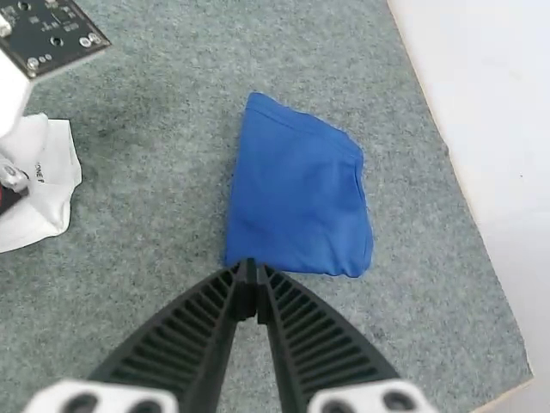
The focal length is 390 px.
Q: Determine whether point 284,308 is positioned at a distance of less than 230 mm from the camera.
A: yep
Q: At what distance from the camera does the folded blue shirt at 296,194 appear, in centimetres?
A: 38.0 cm
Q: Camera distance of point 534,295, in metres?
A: 0.448 m
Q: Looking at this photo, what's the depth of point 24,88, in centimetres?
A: 15.3 cm
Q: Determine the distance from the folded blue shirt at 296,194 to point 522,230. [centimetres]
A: 27.6 cm
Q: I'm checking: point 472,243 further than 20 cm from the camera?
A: yep
